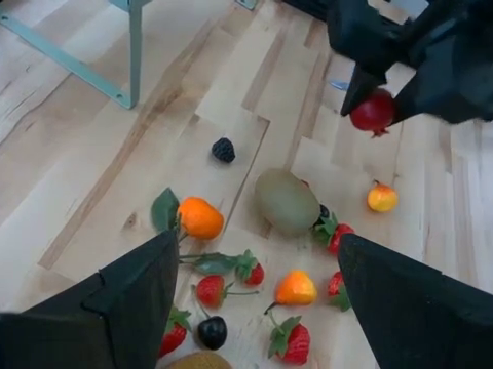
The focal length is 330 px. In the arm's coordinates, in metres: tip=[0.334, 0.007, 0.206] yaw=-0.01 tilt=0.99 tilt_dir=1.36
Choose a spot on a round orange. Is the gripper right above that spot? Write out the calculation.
Round orange: pixel (202, 220)
Where the gripper would land: (176, 343)
Gap right in the image ≈ 0.011 m
Gap up in the image ≈ 0.094 m
Image right, in the arm's axes = (cos(yaw), sin(yaw)) = (cos(-0.01), sin(-0.01)) = (1.000, -0.010)
Image up, in the arm's axes = (-sin(yaw), cos(yaw)) = (0.010, 1.000)
Move = gap right × image right + gap up × image up = 0.011 × (1.000, -0.010) + 0.094 × (0.010, 1.000) = (0.012, 0.094) m
Target = tip + move = (0.334, 0.007) + (0.012, 0.094) = (0.346, 0.101) m
Distance to move = √(0.012² + 0.094²) = 0.095 m
Lined up (within 0.02 m)? 0.095 ≥ 0.02, so no
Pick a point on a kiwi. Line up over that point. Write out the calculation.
Kiwi: pixel (285, 199)
Where the gripper would land: (176, 343)
Gap right in the image ≈ 0.087 m
Gap up in the image ≈ 0.125 m
Image right, in the arm's axes = (cos(yaw), sin(yaw)) = (cos(-0.01), sin(-0.01)) = (1.000, -0.010)
Image up, in the arm's axes = (-sin(yaw), cos(yaw)) = (0.010, 1.000)
Move = gap right × image right + gap up × image up = 0.087 × (1.000, -0.010) + 0.125 × (0.010, 1.000) = (0.088, 0.124) m
Target = tip + move = (0.334, 0.007) + (0.088, 0.124) = (0.422, 0.131) m
Distance to move = √(0.088² + 0.124²) = 0.152 m
Lined up to begin with (within 0.02 m)? 0.152 ≥ 0.02, so no
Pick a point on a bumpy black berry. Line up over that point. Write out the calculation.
Bumpy black berry: pixel (223, 148)
Where the gripper would land: (176, 343)
Gap right in the image ≈ 0.031 m
Gap up in the image ≈ 0.193 m
Image right, in the arm's axes = (cos(yaw), sin(yaw)) = (cos(-0.01), sin(-0.01)) = (1.000, -0.010)
Image up, in the arm's axes = (-sin(yaw), cos(yaw)) = (0.010, 1.000)
Move = gap right × image right + gap up × image up = 0.031 × (1.000, -0.010) + 0.193 × (0.010, 1.000) = (0.033, 0.193) m
Target = tip + move = (0.334, 0.007) + (0.033, 0.193) = (0.367, 0.200) m
Distance to move = √(0.033² + 0.193²) = 0.196 m
Lined up to begin with (within 0.02 m)? 0.196 ≥ 0.02, so no
